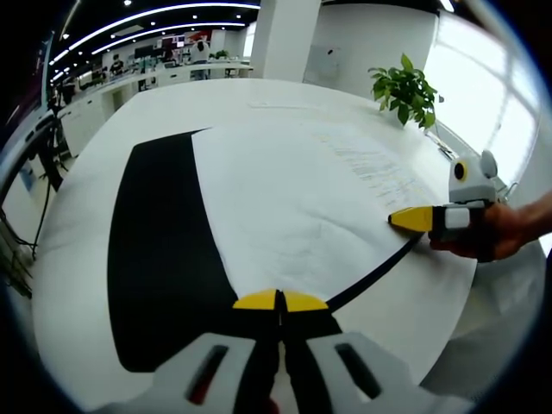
Query: please estimate depth for the point at (212, 307)
I need it in centimetres. Answer in JSON.
Result: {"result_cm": 10.7}
Query: camera to the point at (380, 91) distance pls
I need it in centimetres. Answer in JSON.
Result: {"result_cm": 64.8}
Query: How far is it from the point at (212, 307) over to the point at (216, 252)? I need it in centimetres. Answer in JSON.
Result: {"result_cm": 4.6}
Query: Next: the point at (392, 253) or the point at (280, 349), which is closer to the camera? Answer in JSON.
Result: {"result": "point at (280, 349)"}
Query: Between the point at (392, 253) and the point at (290, 118), what's the distance? I need it in centimetres. Answer in JSON.
Result: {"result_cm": 34.8}
